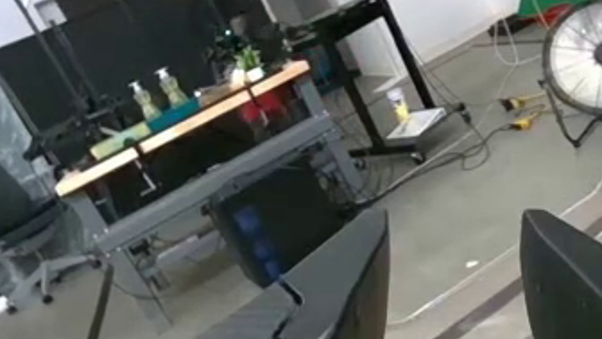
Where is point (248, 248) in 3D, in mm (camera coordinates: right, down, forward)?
(-232, 365, 2820)

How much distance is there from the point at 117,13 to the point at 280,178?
1369 mm

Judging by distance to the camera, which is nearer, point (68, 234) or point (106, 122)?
point (106, 122)

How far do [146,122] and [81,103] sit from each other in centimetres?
58.0

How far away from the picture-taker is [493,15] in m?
5.123

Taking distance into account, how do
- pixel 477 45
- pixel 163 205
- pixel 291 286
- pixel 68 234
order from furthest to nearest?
pixel 477 45, pixel 68 234, pixel 163 205, pixel 291 286

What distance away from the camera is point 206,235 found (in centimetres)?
330.9

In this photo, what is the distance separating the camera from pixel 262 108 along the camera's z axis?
3.064 meters

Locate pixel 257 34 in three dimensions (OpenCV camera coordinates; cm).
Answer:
(-23.2, -74.5, 326.8)

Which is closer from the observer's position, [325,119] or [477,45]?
[325,119]

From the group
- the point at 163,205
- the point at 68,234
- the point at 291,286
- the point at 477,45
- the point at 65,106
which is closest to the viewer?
the point at 291,286

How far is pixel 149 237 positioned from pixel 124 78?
922 mm

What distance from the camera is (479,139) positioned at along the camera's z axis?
331.3 cm

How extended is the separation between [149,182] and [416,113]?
1705mm

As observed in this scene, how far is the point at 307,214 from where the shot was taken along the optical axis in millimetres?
2891

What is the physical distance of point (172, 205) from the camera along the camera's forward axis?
2924mm

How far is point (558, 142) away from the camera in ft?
9.042

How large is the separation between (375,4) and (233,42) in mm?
872

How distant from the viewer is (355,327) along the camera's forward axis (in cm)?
7.5

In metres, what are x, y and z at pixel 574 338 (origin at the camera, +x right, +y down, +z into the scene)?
(0.038, 0.024, 0.077)

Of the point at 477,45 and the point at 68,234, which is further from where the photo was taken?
the point at 477,45

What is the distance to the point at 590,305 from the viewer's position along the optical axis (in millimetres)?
70

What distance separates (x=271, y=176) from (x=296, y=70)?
1.849ft
